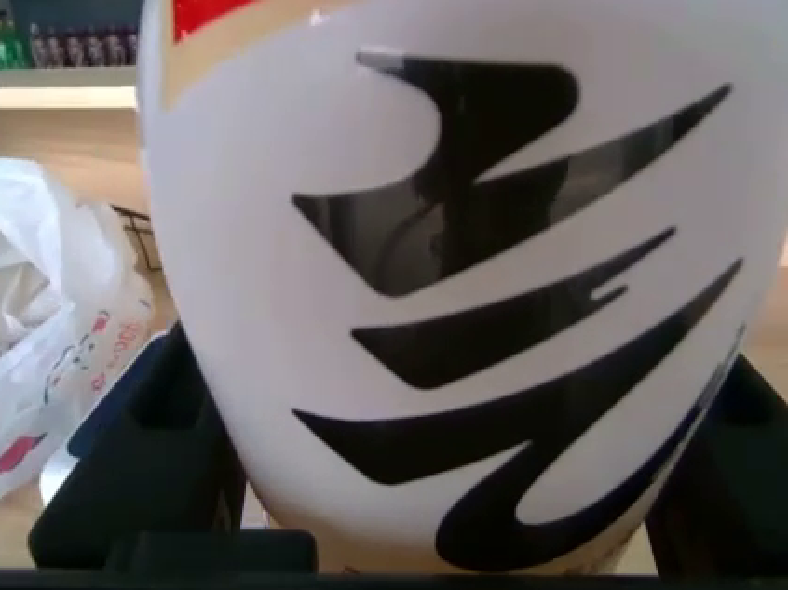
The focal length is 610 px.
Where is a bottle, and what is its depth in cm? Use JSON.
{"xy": [470, 268], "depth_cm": 5.4}
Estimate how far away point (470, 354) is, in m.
0.06
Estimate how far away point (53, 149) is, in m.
0.68
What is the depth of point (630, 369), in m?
0.06
